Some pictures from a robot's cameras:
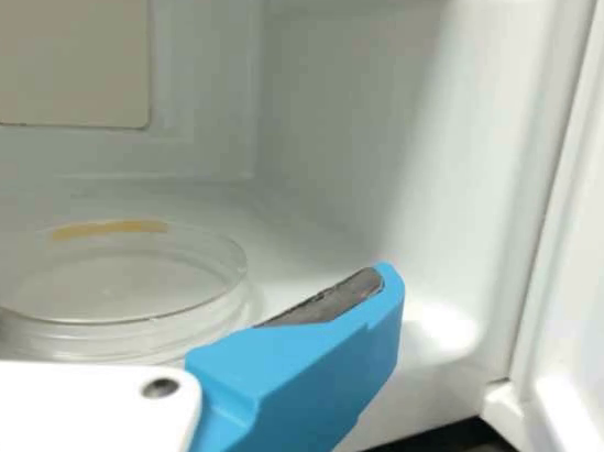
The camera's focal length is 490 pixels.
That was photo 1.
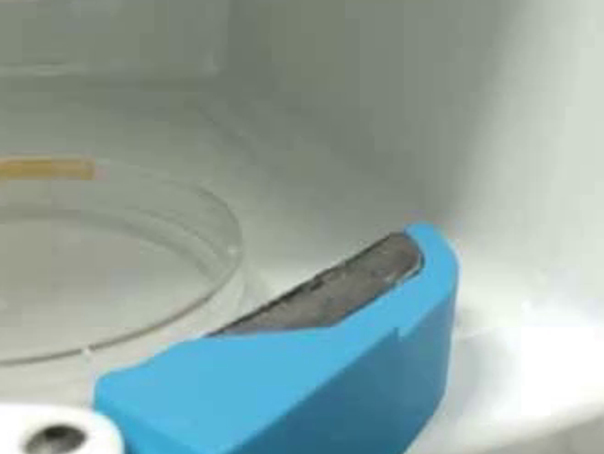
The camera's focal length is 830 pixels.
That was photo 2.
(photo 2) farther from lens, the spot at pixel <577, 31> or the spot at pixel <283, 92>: The spot at pixel <283, 92>.
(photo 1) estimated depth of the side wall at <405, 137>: 22.1 cm.
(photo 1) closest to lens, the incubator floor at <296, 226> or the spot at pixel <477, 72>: The spot at pixel <477, 72>.
